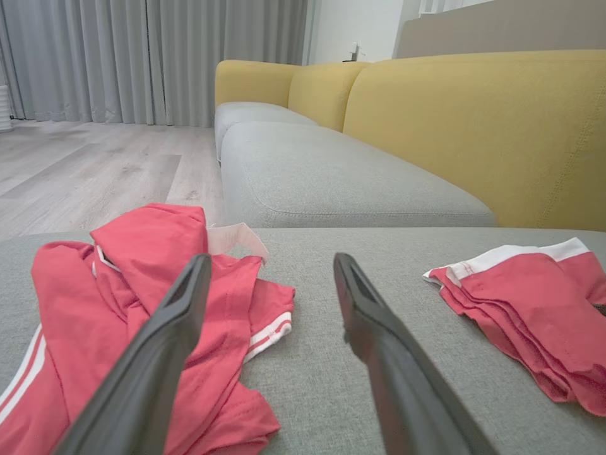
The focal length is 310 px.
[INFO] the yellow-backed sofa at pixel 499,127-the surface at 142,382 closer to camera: The surface at 142,382.
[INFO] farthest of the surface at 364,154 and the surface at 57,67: The surface at 57,67.
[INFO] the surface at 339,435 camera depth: 6.4 in.
